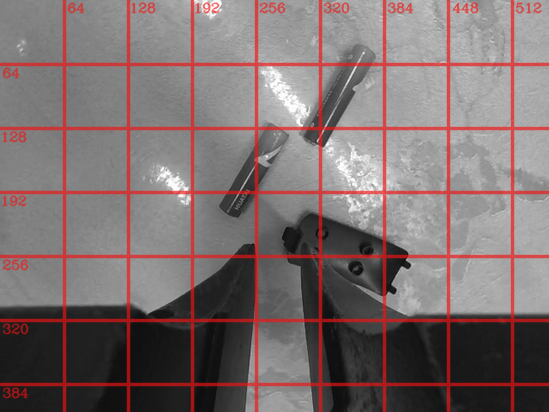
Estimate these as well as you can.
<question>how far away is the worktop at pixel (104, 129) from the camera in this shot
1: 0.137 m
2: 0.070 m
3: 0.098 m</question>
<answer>1</answer>
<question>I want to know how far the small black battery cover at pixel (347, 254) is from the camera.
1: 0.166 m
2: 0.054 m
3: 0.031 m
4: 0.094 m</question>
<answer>1</answer>
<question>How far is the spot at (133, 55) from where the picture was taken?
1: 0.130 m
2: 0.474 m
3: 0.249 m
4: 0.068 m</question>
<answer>1</answer>
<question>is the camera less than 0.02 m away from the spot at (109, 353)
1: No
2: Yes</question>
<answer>1</answer>
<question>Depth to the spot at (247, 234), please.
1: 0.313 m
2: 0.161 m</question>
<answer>2</answer>
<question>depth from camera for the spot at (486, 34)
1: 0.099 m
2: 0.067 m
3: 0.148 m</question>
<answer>3</answer>
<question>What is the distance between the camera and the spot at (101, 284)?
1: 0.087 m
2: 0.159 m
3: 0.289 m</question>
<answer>2</answer>
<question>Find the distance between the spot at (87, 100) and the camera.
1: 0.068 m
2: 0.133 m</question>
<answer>2</answer>
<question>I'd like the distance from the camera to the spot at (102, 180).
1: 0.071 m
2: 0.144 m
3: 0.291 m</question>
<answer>2</answer>
